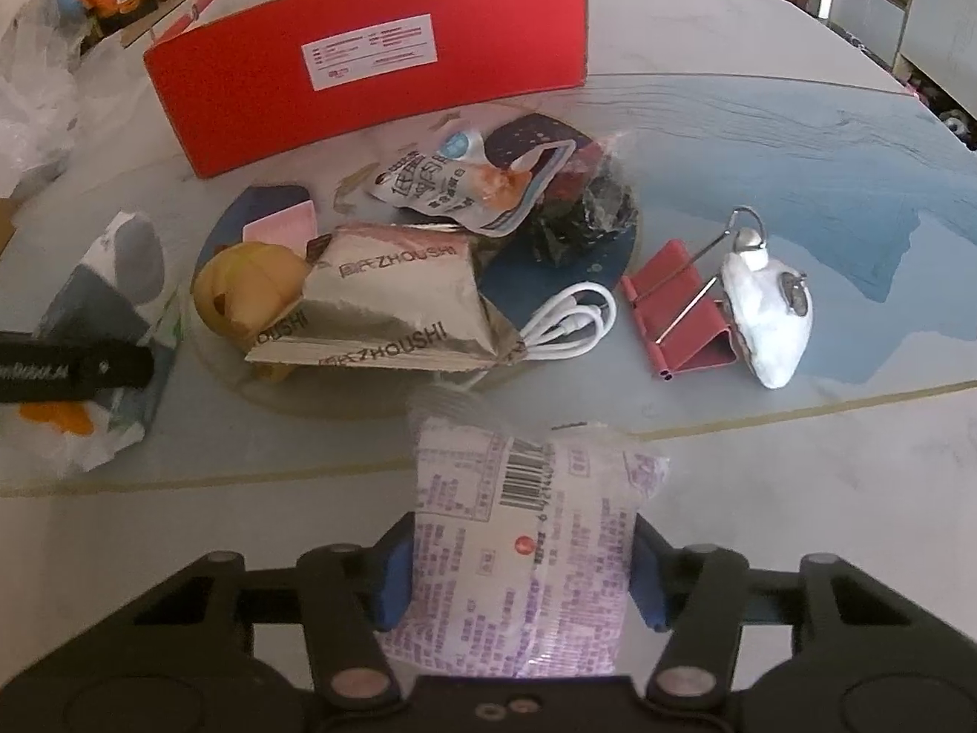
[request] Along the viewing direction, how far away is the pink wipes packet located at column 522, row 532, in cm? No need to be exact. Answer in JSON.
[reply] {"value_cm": 12}
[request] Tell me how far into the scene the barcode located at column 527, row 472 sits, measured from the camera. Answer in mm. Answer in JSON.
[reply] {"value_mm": 129}
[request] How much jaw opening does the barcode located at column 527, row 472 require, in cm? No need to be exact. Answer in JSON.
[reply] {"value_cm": 1}
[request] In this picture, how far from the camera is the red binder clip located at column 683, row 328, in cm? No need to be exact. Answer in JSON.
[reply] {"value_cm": 20}
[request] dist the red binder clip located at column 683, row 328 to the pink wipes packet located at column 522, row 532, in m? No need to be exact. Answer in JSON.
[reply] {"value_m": 0.11}
